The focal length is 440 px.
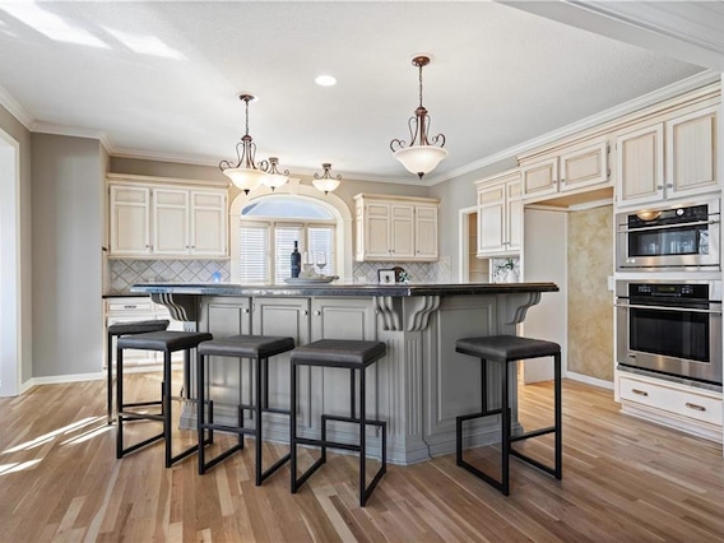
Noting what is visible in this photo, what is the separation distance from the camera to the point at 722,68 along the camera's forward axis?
267 cm

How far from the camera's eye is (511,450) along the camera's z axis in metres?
2.74

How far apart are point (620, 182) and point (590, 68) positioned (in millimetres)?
960

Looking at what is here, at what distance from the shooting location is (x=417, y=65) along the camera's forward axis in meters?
3.24

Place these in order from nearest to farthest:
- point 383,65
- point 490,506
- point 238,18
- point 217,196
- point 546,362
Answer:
point 490,506, point 238,18, point 383,65, point 546,362, point 217,196

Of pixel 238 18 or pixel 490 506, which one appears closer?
pixel 490 506

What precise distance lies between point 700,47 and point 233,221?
5.15 m

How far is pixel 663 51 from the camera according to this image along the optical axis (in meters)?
2.49

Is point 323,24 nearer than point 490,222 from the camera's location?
Yes

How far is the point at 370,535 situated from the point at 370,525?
79mm

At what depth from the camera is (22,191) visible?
4388 mm

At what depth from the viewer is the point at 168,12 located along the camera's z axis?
261cm

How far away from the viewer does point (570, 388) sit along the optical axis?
4518mm

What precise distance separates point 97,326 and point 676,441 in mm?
5465

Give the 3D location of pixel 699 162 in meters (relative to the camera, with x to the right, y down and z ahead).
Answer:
(2.41, -0.78, 3.10)

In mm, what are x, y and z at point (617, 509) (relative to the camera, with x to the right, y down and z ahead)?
(1255, 1166, 2135)

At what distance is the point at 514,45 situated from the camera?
2988mm

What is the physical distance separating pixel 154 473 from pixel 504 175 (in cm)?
453

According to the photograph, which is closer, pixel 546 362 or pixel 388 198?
pixel 546 362

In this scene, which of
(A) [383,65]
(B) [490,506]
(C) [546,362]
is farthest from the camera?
(C) [546,362]

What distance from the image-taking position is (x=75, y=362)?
189 inches

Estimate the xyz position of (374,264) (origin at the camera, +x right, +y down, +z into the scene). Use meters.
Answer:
(0.19, -0.11, 6.90)

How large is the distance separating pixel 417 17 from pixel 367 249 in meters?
4.04
